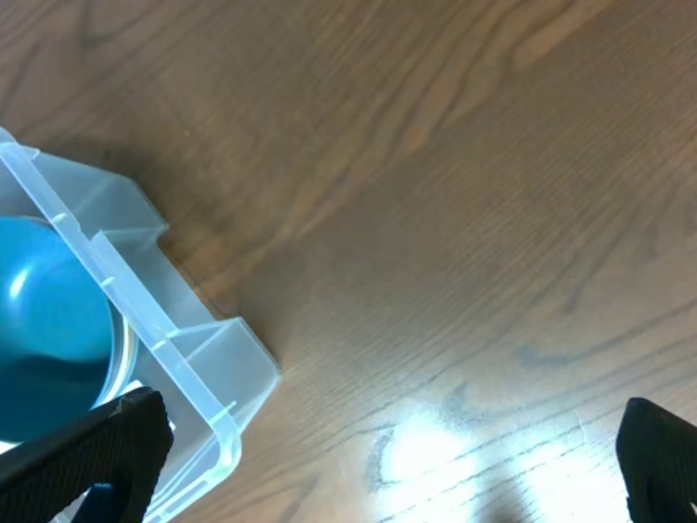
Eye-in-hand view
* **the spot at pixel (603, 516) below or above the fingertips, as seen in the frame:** below
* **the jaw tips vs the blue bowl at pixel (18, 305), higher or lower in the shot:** lower
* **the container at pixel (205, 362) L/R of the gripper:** left
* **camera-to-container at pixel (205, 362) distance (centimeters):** 31
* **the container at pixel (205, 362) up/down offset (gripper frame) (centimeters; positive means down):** 12
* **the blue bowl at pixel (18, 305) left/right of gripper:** left
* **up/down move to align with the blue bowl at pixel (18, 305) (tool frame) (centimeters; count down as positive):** 13
